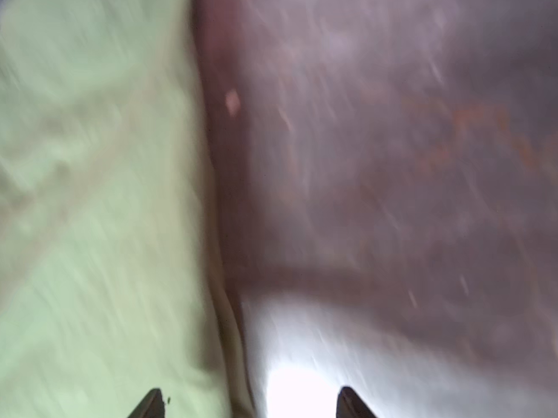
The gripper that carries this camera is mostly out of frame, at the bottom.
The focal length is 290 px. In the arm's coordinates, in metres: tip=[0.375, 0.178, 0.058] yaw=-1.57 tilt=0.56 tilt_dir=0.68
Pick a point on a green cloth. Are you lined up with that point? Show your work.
Green cloth: pixel (39, 128)
Where the gripper would land: (277, 354)
Error right in the image ~ -0.102 m
Error up in the image ~ 0.100 m
Image right, in the arm's axes = (cos(yaw), sin(yaw)) = (cos(-1.57), sin(-1.57)) = (0.001, -1.000)
Image up, in the arm's axes = (-sin(yaw), cos(yaw)) = (1.000, 0.001)
Move = error right * image right + error up * image up = -0.102 * (0.001, -1.000) + 0.100 * (1.000, 0.001) = (0.100, 0.102) m
Goal = tip + move = (0.375, 0.178) + (0.100, 0.102) = (0.475, 0.280) m
Length of the move = sqrt(0.100**2 + 0.102**2) = 0.143 m
Lined up (within 0.02 m)? 0.143 >= 0.02, so no
